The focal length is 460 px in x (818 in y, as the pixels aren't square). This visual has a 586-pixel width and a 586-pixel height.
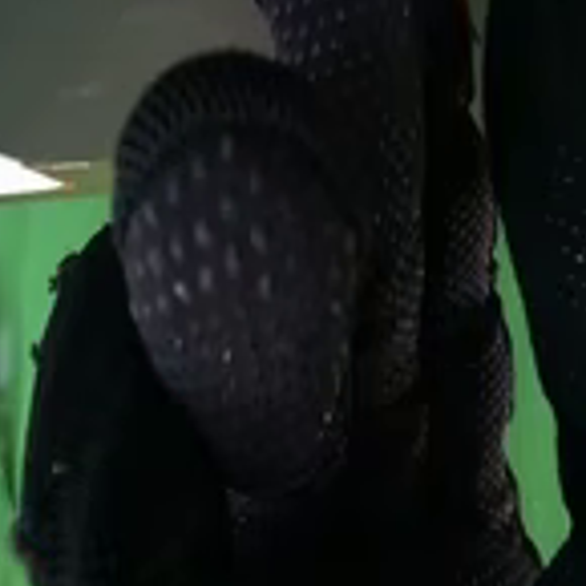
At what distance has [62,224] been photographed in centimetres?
128.9

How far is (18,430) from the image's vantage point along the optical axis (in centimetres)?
128.0

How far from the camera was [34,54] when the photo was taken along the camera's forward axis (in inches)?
6.77

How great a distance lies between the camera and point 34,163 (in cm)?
30.1

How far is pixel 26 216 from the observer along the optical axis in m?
1.282

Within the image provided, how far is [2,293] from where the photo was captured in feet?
4.181

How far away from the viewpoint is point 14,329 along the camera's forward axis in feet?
4.192
